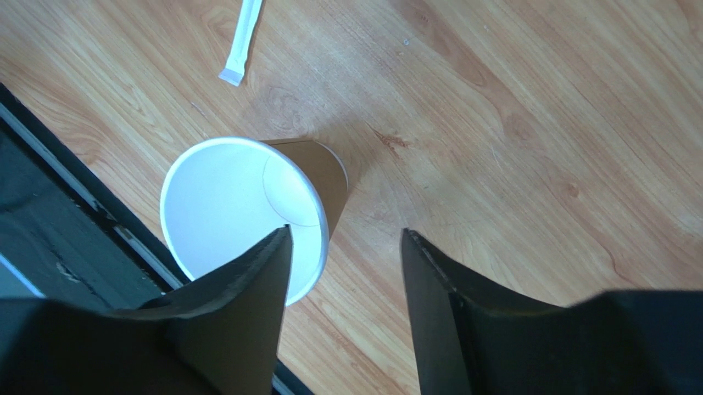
5cm forward along the gripper axis — would that still leave it short of the kraft cup @ (x=279, y=187)? Return a boolean. True
Tell me whether the kraft cup @ (x=279, y=187) sits left of the fingers. Return a boolean. True
